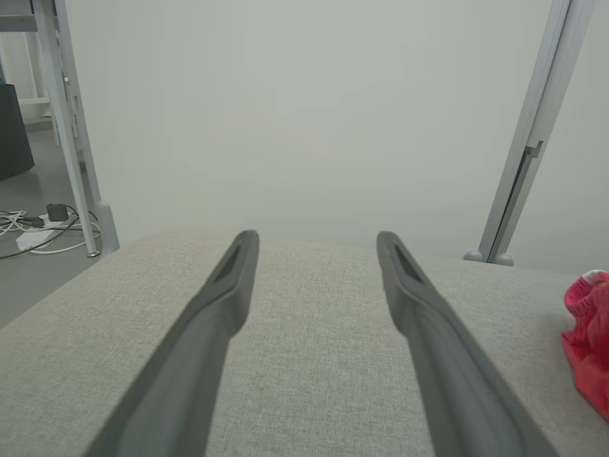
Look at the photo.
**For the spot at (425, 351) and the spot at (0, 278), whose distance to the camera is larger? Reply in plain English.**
Looks like the spot at (0, 278).

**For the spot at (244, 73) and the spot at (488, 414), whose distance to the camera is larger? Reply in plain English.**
Looks like the spot at (244, 73).

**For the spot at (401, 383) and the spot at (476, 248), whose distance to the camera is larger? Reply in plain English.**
Looks like the spot at (476, 248).

